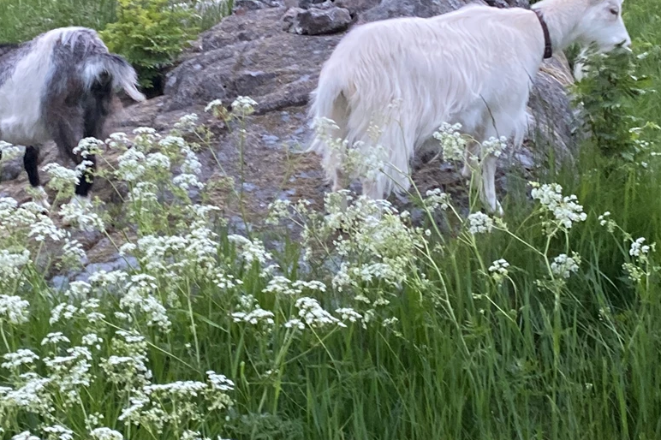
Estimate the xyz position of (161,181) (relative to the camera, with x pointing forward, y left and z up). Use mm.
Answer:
(4001, 748, 168)

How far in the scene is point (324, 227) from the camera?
3.48m

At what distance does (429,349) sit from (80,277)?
1911 millimetres

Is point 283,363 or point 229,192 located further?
point 229,192

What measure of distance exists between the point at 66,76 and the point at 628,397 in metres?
3.93

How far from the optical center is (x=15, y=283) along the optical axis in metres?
3.16

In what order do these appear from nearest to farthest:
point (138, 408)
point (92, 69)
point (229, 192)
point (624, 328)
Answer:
point (138, 408), point (624, 328), point (229, 192), point (92, 69)

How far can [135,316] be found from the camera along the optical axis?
313 cm

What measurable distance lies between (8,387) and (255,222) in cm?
210

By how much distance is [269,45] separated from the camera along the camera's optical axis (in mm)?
7029

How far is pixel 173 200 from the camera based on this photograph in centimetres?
427

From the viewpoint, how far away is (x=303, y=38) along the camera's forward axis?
708 centimetres

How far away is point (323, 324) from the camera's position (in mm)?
2661

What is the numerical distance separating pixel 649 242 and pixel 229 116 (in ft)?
5.96

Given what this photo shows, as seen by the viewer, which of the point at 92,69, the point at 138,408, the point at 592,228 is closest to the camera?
the point at 138,408

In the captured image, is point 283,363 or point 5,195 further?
point 5,195

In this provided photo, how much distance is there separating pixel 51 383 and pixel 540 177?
2.72m

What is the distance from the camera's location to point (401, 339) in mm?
3138

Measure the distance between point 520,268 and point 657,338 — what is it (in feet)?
1.73

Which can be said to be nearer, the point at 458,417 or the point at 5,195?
the point at 458,417

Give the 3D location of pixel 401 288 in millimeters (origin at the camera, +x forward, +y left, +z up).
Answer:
(3288, -252, -243)

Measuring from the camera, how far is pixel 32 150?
602cm

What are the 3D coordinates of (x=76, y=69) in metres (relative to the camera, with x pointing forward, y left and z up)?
(5.55, 1.57, 0.93)
